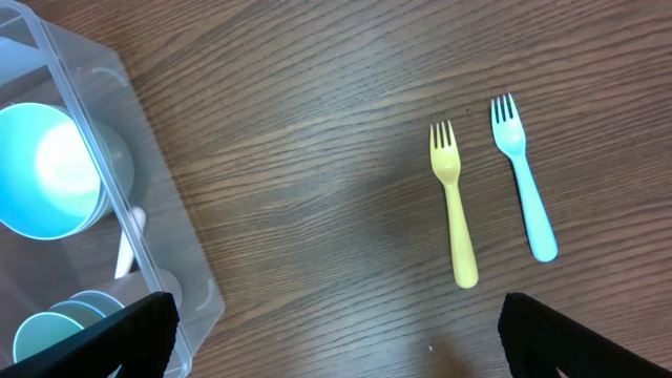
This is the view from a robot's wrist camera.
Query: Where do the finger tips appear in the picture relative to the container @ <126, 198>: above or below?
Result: Below.
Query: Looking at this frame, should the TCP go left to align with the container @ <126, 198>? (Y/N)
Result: Y.
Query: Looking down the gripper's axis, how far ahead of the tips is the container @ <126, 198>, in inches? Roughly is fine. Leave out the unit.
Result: 6
